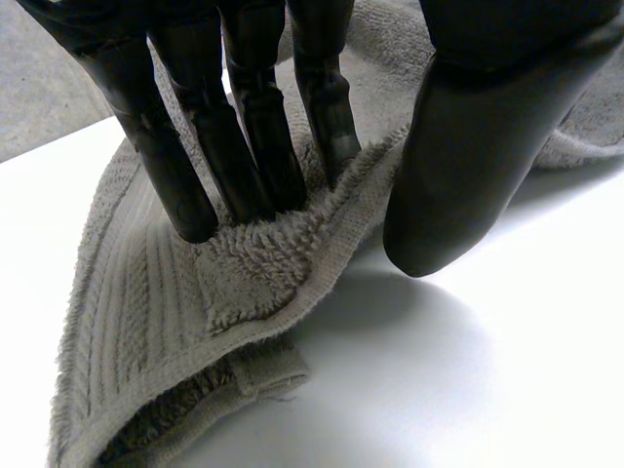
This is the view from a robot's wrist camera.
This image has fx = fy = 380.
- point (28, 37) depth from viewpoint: 531 mm
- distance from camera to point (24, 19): 524 mm
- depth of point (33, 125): 556 mm
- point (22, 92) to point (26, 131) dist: 54 mm
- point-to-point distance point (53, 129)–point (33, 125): 24 mm
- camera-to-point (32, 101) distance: 549 mm
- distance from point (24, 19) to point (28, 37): 23 mm
